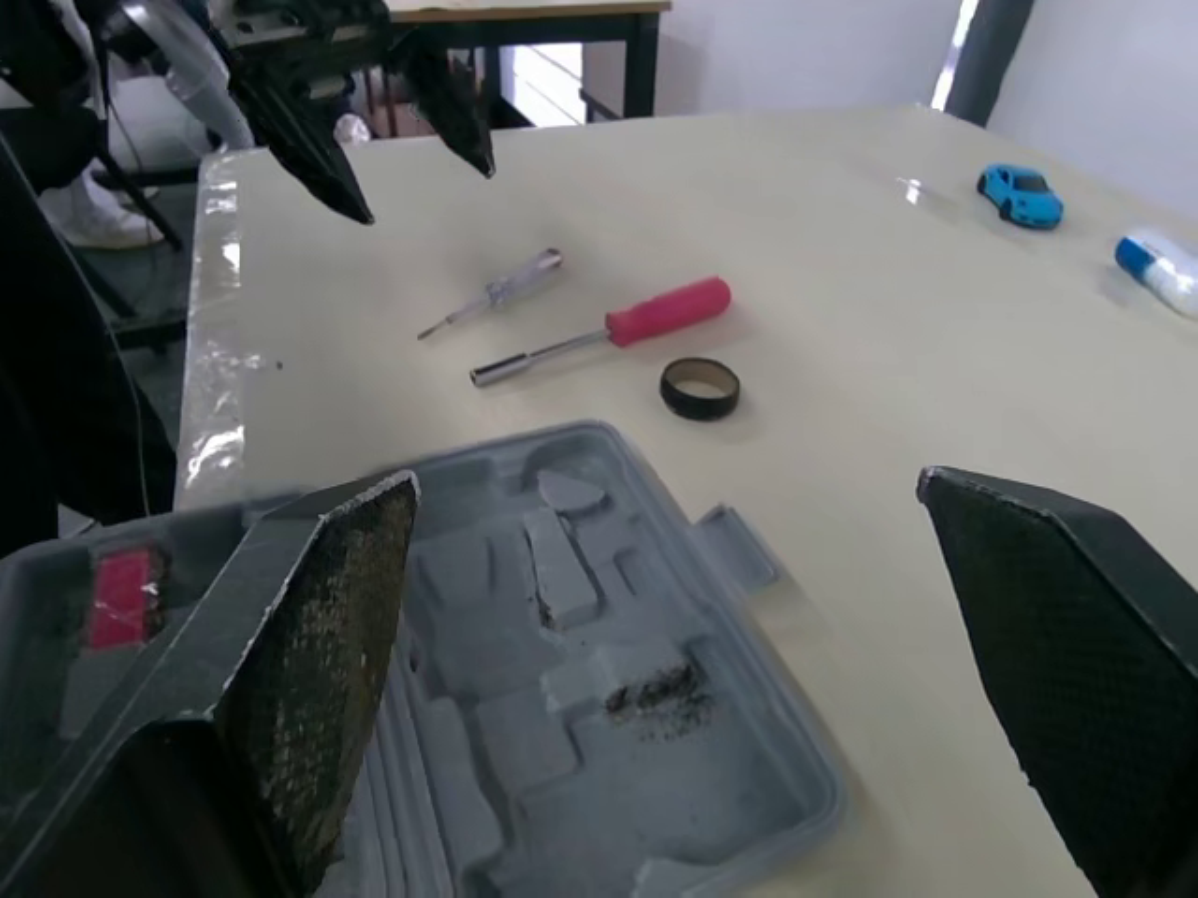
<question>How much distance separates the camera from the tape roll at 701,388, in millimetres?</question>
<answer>396 millimetres</answer>
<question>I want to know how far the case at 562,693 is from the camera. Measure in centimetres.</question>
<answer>24.3 centimetres</answer>
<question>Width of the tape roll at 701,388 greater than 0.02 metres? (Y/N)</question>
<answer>Y</answer>
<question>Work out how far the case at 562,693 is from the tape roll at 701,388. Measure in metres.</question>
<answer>0.202 metres</answer>
